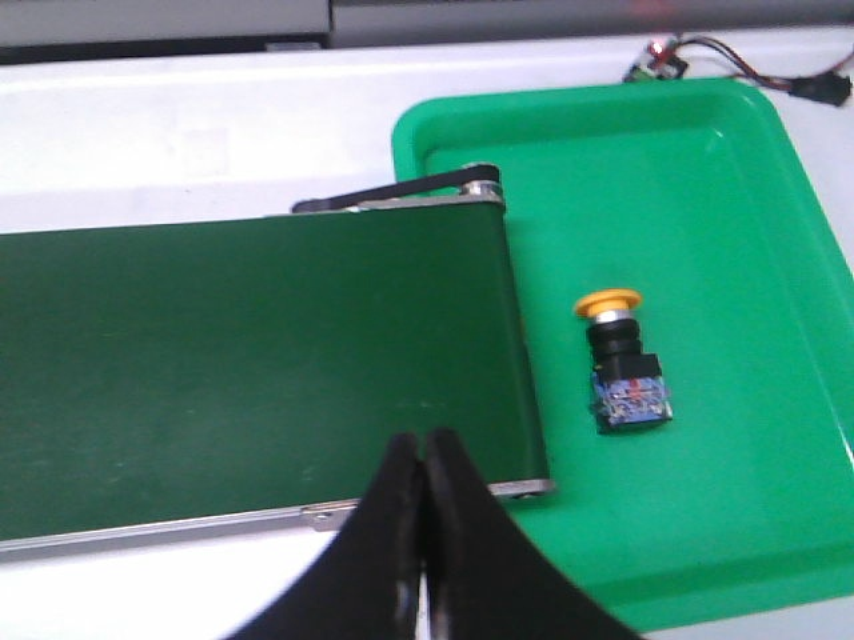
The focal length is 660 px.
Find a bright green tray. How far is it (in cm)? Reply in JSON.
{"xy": [665, 190], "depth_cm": 44.8}
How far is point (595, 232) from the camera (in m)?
0.43
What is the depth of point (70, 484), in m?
0.28
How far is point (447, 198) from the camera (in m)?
0.35
